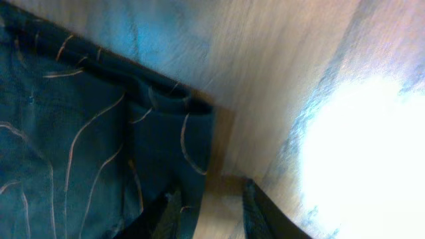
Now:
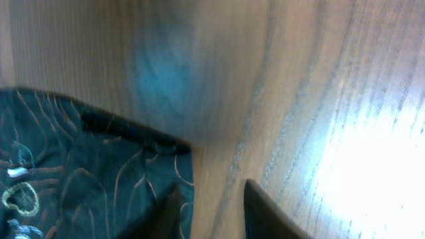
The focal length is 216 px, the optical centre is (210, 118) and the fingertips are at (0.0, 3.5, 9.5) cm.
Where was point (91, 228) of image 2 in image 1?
[25, 220]
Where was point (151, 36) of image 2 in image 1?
out of view
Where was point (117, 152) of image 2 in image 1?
[75, 97]
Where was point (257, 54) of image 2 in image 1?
out of view
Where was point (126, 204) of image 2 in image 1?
[87, 190]
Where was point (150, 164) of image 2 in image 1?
[136, 124]
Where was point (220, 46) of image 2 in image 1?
out of view
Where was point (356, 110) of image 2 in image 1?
out of view
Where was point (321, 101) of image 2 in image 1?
out of view
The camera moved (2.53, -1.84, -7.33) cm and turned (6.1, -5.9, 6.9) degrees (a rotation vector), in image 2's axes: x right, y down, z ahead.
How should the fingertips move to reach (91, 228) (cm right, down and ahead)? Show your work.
Match in image 1: (25, 220)
Lens distortion: small
Corrected for the turn = (25, 220) rotated by (-6.1, 5.9, -6.9) degrees = (65, 261)
Disparity in y = 261 - 228 = 33 px
Pixels from centre = 261 - 118 = 143 px
Depth = (focal length * move down - pixels from centre * move ahead) / disparity = (216 * (-1.84) - 143 * (-7.33)) / 33 = (-397.44 - (-1048.19)) / 33 = 650.75 / 33 = 19.7 cm
Right of the camera = (x - centre x) * depth / focal length = (91 - 210) * 19.7 / 216 = -10.9 cm
Down from the camera = (y - centre y) * depth / focal length = (228 - 118) * 19.7 / 216 = 10.0 cm
From the fingertips = (right, down, depth) - fingertips = (-10.9, 10.0, 19.7) - (0.0, 3.5, 9.5) = (-10.9, 6.5, 10.2) cm
Between the fingers? no
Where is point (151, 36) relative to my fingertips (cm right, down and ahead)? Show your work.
Match in image 1: out of view, so can't triangulate
Estimated depth: about 15.9 cm
Right of the camera = (x - centre x) * depth / focal length = (151 - 210) * 15.9 / 216 = -4.3 cm
Down from the camera = (y - centre y) * depth / focal length = (36 - 118) * 15.9 / 216 = -6.0 cm
From the fingertips = (right, down, depth) - fingertips = (-4.3, -6.0, 15.9) - (0.0, 3.5, 9.5) = (-4.3, -9.5, 6.4) cm
Between the fingers? no
